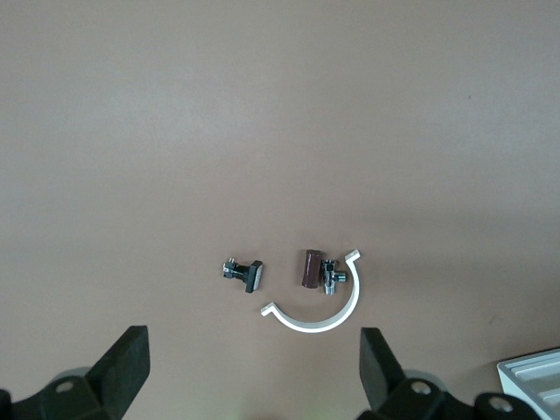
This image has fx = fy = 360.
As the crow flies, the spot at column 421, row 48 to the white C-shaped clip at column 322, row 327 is 48.8 centimeters.
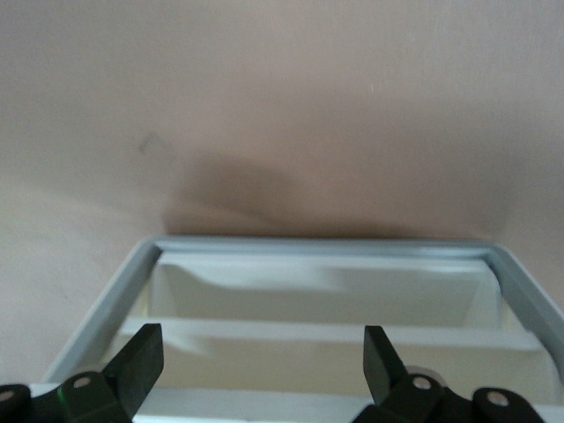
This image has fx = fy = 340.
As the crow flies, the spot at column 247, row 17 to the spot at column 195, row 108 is 6.5 centimeters.
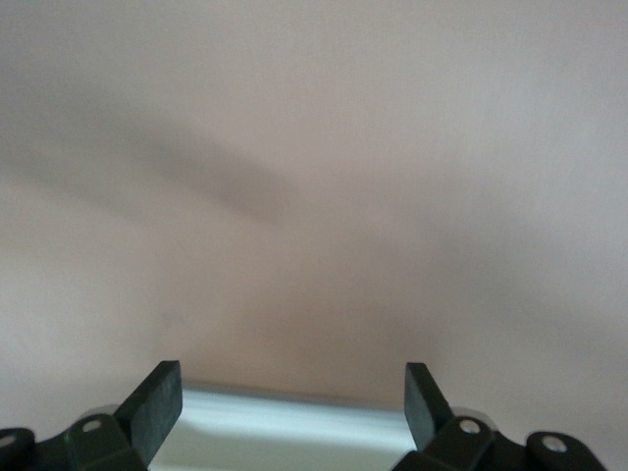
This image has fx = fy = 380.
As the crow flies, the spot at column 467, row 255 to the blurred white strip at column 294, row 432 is 24.1 centimeters.
